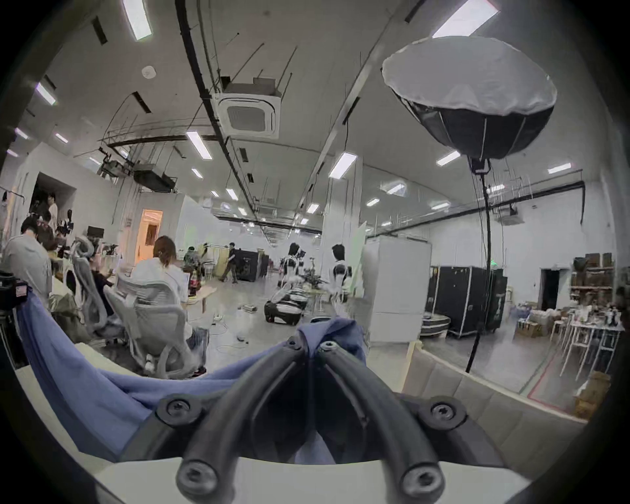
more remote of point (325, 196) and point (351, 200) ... point (325, 196)
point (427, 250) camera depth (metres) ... 2.76
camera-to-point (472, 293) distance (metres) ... 2.74
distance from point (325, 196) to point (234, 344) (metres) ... 5.93
